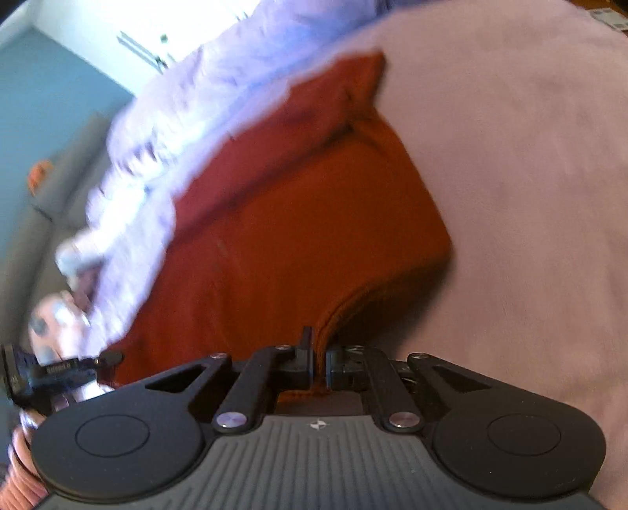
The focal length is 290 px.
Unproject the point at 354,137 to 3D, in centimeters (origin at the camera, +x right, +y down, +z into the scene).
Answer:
(3.6, -13.0, 27.6)

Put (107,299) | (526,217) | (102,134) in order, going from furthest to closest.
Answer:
(102,134) > (107,299) > (526,217)

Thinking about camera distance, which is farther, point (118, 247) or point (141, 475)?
point (118, 247)

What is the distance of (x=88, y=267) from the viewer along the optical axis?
3.342 ft

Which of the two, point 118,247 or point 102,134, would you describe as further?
point 102,134

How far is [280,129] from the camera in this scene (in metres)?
0.395

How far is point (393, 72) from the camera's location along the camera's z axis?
0.977 feet

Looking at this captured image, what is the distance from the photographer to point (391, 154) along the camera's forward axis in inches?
9.03

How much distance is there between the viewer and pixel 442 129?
21.1cm

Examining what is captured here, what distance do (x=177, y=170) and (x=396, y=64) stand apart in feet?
2.251

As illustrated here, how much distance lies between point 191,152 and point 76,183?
1231 millimetres

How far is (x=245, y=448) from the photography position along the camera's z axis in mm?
48

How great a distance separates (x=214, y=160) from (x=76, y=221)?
1356 mm

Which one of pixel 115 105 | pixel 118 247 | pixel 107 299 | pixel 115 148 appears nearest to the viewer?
pixel 107 299

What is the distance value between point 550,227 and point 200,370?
180 mm

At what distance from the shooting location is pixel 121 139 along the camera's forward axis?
1.041m

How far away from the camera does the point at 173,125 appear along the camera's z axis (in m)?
0.745

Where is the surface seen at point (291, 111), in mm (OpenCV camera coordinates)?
(-42, -235, 402)

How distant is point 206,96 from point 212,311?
663 millimetres

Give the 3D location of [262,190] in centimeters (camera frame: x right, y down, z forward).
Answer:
(-6.8, -9.2, 34.3)

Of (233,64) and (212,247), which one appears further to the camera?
(233,64)

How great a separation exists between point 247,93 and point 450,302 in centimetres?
72.2

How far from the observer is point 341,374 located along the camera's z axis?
0.092 metres
